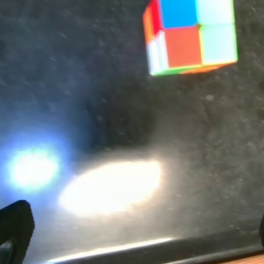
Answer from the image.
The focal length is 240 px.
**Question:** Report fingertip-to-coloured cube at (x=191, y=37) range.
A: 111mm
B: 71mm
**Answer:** A

